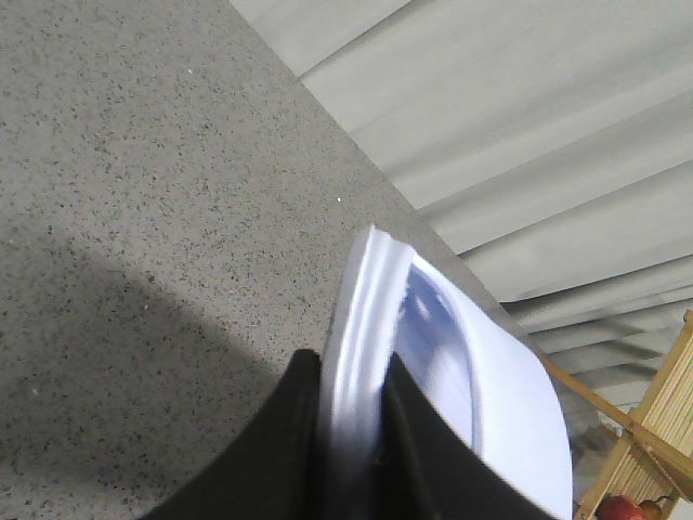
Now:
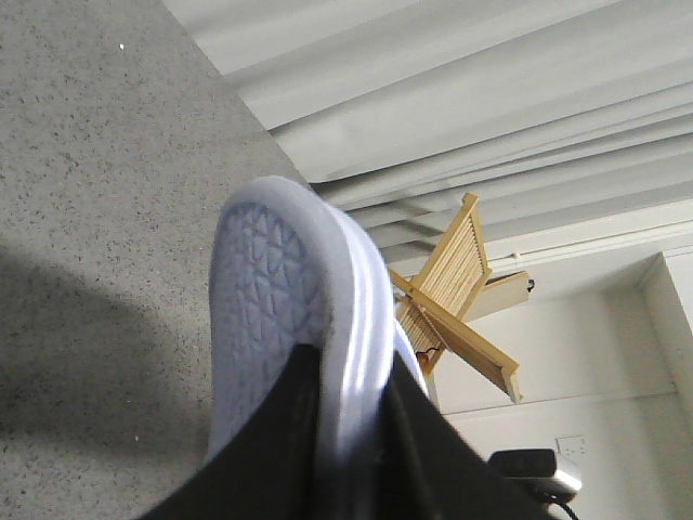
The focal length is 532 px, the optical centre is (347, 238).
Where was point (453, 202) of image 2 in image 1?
[670, 319]
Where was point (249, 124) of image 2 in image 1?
[441, 251]
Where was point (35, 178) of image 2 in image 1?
[279, 319]
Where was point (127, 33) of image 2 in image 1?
[342, 187]
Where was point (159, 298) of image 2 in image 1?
hidden
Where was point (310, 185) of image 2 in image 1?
[501, 305]
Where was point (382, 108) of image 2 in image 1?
[577, 226]
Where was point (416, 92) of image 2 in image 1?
[615, 208]
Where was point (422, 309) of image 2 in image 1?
[648, 448]
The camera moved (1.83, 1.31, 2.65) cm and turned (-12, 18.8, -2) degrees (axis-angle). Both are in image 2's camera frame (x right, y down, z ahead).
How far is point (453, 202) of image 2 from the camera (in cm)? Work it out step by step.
Same point in image 1: (670, 319)
Lens distortion: small
Corrected for the turn = (670, 319) rotated by (12, -18.8, 2) degrees = (462, 210)
Disparity in x = 462 - 453 = 9 px, too small to triangulate
Estimated depth ~ 109.7 cm
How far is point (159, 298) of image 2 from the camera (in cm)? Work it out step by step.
Same point in image 1: hidden, so can't triangulate
Estimated depth ~ 44.6 cm
